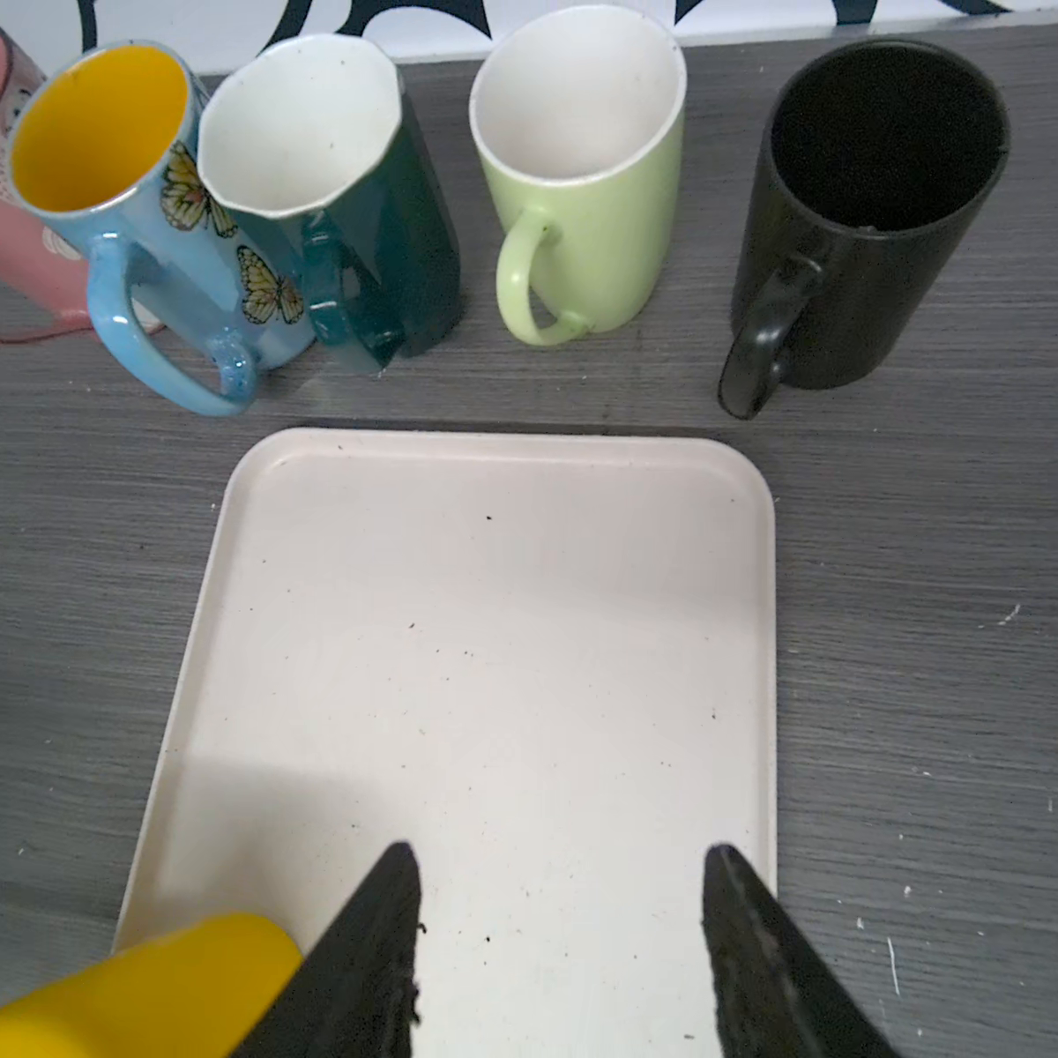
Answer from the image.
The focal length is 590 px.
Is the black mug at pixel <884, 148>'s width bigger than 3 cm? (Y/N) Y
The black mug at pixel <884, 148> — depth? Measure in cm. About 24.3 cm
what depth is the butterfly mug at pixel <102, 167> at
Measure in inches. About 10.8 in
